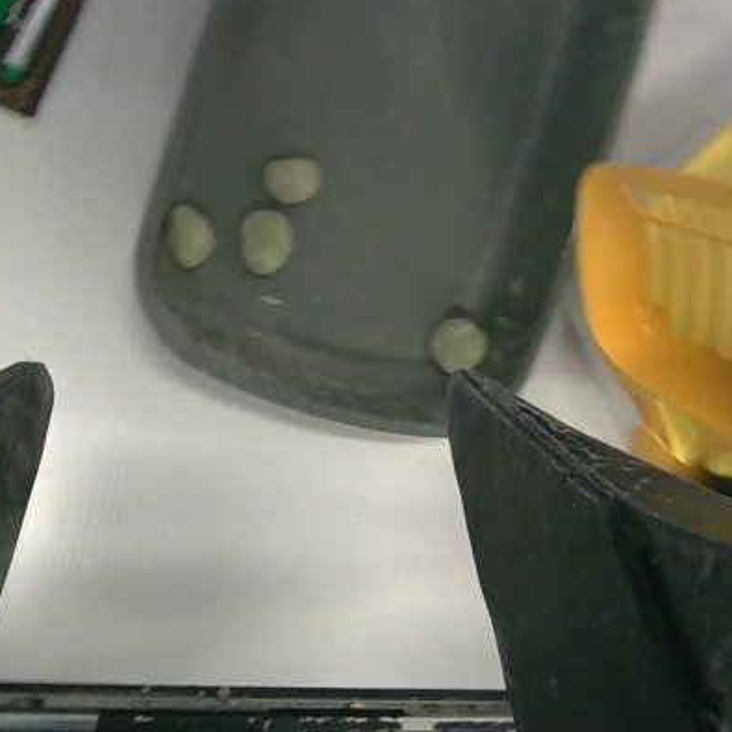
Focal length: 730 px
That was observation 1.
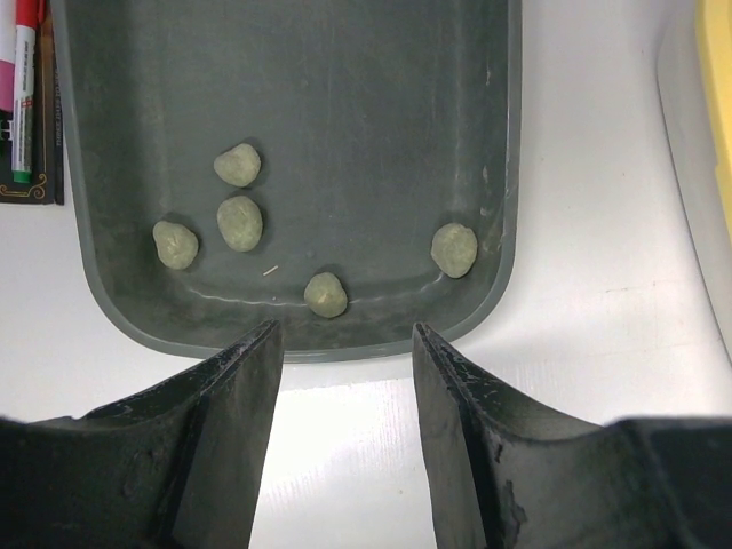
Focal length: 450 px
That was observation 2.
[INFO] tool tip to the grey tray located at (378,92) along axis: 215 millimetres
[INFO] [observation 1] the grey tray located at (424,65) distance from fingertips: 373 millimetres
